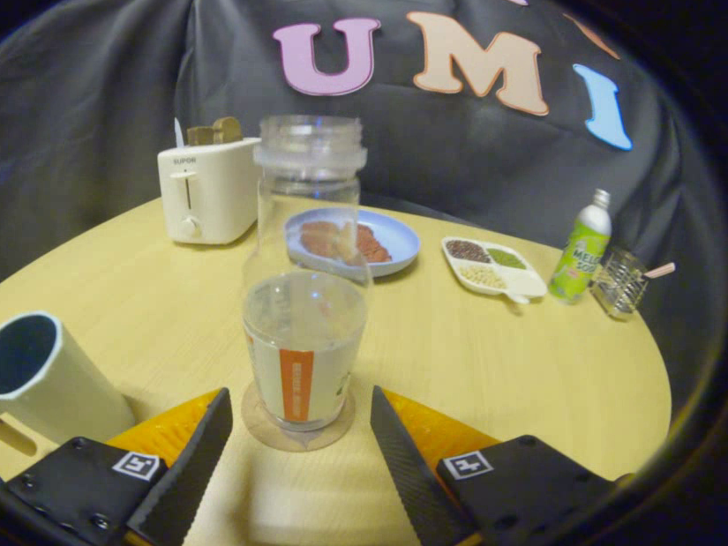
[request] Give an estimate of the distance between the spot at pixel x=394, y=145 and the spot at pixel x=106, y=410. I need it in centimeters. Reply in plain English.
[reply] The spot at pixel x=394, y=145 and the spot at pixel x=106, y=410 are 78.9 cm apart.
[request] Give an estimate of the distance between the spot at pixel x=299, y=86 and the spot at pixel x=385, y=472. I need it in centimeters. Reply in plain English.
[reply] The spot at pixel x=299, y=86 and the spot at pixel x=385, y=472 are 91.5 cm apart.
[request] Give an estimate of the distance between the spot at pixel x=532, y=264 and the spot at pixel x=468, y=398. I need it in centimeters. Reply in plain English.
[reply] The spot at pixel x=532, y=264 and the spot at pixel x=468, y=398 are 37.1 cm apart.
